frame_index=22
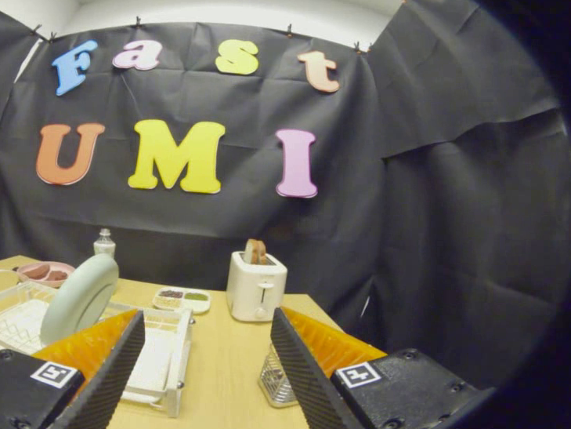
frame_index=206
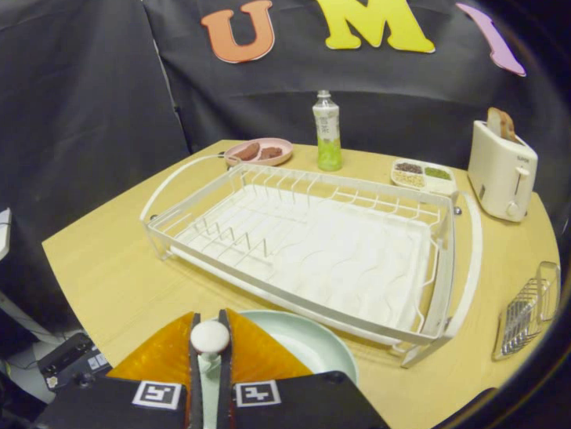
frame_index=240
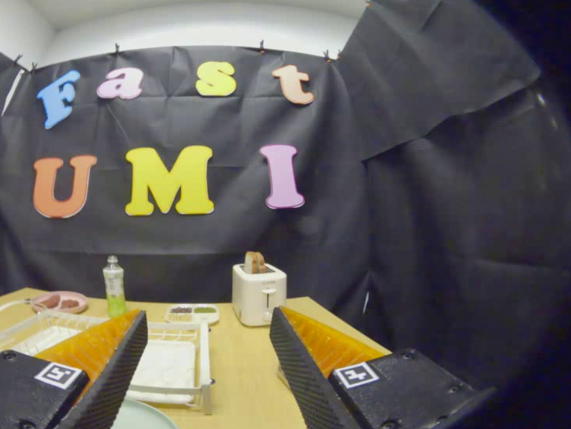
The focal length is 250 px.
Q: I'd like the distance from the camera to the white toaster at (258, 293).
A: About 614 millimeters
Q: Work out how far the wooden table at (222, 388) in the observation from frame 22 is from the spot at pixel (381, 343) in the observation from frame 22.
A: About 835 millimeters
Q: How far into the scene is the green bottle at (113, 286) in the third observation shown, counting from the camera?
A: About 552 millimeters
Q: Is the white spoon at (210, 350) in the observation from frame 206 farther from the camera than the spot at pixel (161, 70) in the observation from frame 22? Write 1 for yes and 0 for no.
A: 0
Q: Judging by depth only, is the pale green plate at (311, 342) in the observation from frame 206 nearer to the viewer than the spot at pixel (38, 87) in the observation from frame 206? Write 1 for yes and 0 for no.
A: 1
